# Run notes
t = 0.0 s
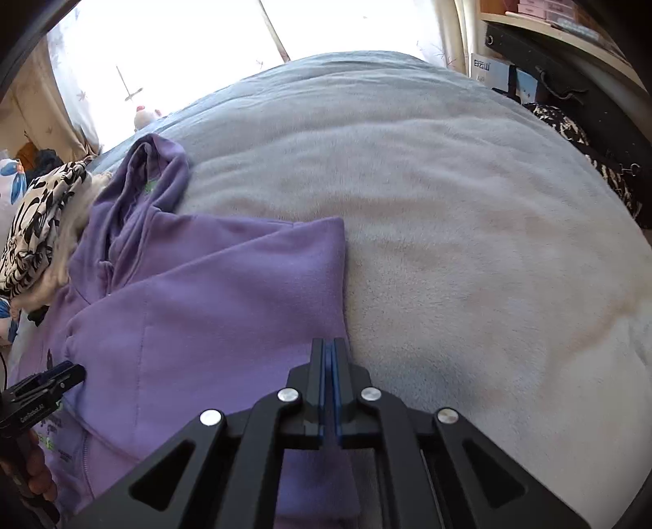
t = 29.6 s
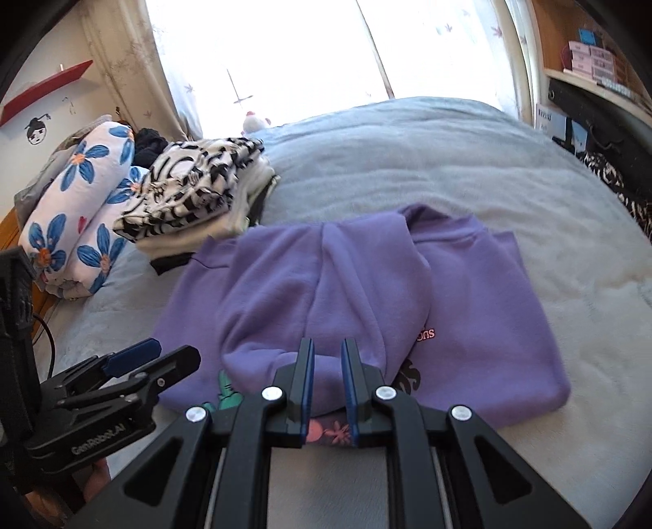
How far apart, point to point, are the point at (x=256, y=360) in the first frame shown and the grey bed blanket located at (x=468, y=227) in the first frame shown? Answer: I get 0.183 meters.
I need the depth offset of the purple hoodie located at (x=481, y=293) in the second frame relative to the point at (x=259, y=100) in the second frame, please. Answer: Close to -0.807 meters.
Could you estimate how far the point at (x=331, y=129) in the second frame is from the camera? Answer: Close to 0.734 meters.
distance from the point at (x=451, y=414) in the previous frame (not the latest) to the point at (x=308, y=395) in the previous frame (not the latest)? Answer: 0.049 meters or so.
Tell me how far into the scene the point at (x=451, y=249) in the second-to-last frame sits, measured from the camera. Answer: That's 0.168 meters.
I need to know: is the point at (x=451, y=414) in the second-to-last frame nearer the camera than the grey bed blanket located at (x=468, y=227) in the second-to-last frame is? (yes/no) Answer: Yes
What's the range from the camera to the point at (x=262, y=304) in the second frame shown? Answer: That's 0.256 meters.
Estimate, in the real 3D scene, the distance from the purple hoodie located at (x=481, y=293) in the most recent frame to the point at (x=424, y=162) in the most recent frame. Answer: Estimated: 0.360 meters.
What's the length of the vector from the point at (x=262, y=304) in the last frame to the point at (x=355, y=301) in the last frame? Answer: I get 0.097 meters.
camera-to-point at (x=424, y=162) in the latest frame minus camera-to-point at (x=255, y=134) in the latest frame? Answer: Around -0.531 meters, I think.
